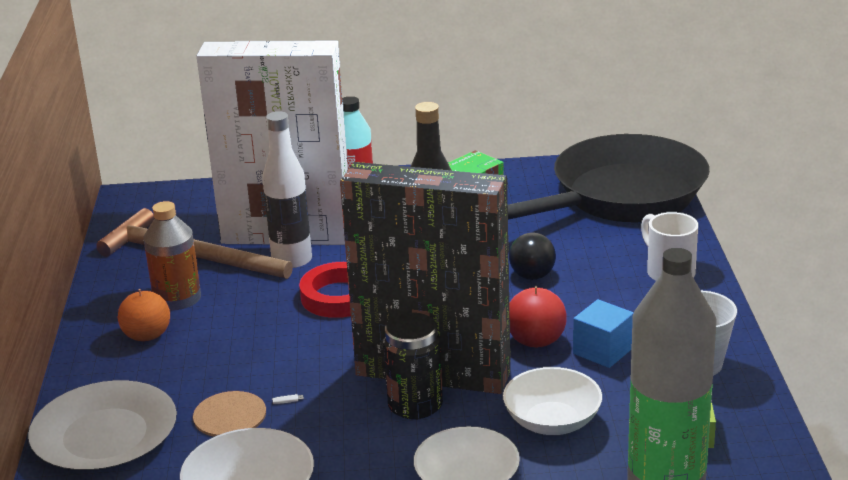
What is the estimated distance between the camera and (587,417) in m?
1.718

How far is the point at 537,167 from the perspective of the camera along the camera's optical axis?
2.368m

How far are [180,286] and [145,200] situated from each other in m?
0.351

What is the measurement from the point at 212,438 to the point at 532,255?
0.549 metres

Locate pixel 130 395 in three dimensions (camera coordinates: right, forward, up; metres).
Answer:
(-0.373, 1.840, -0.197)

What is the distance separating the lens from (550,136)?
4592 mm

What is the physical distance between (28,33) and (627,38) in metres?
3.543

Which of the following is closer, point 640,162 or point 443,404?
point 443,404

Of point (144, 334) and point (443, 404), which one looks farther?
point (144, 334)

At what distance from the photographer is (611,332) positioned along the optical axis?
6.038ft

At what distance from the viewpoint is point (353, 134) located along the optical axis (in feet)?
7.272

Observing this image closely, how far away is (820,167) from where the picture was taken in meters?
4.327

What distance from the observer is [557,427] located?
1710mm

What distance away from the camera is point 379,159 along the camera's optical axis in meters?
4.504

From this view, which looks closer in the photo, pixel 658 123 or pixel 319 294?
pixel 319 294

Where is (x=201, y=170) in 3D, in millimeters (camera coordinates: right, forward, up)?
(-690, 4492, 216)

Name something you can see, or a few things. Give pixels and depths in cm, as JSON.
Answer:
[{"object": "bottle", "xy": [172, 258], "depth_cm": 199.5}, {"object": "jar", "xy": [413, 365], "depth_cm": 174.3}]

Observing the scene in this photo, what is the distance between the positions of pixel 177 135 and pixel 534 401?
10.224ft
